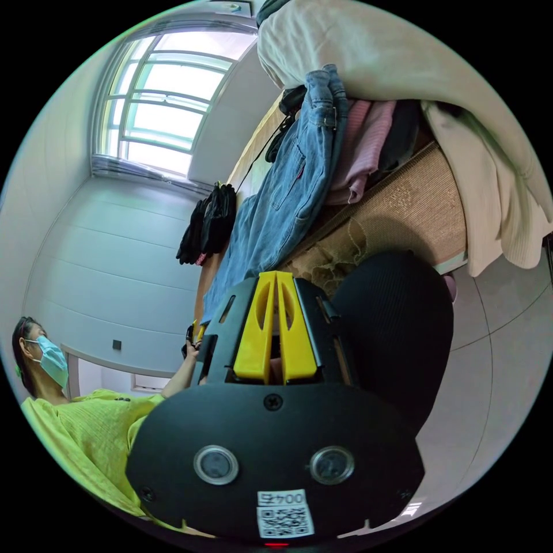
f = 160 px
> Would you say point (335, 277) sits under 21 cm away from the camera? (Y/N)
N
> Order point (209, 207) and point (398, 217) by distance to the camera: which is closest?
point (398, 217)
> Need depth of point (266, 225) from the camera. In centimetres, please. Leave out the unit.
36.8
> How much larger is the depth of point (354, 230) than that of point (341, 174)? In centimetres, please. Leave out the unit.
3.7
> depth from camera for point (169, 246)
In centimetres, please. Leave out the unit.
208.3
> I want to know how far point (398, 217) is from point (209, 207). In centimetres, please. Leave out the unit.
121.0
> Point (266, 225) from point (169, 246), distance? In centimetres, please. Leave out the unit.
240.5
